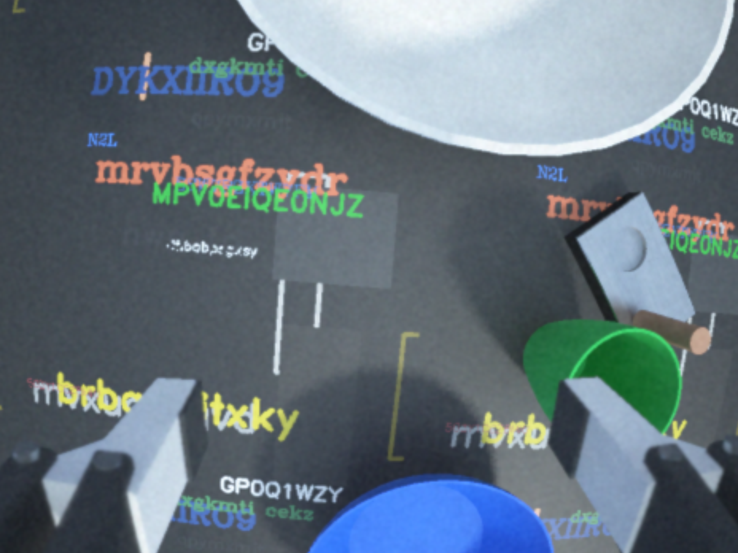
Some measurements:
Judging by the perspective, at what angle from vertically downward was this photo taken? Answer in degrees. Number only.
7
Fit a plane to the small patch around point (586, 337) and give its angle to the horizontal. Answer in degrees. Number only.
87
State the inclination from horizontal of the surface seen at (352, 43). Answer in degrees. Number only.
42
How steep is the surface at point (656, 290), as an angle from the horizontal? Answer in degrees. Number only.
0
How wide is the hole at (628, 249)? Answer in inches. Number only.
0.8
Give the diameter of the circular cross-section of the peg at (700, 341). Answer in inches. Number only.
0.4
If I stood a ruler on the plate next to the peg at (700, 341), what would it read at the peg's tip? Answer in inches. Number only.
1.7
